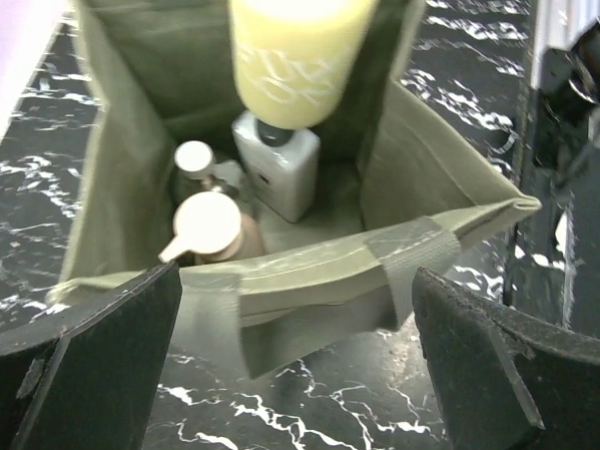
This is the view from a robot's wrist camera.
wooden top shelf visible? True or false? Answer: false
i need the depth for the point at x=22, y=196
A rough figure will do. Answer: 0.52 m
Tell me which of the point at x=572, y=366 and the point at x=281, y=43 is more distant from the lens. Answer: the point at x=281, y=43
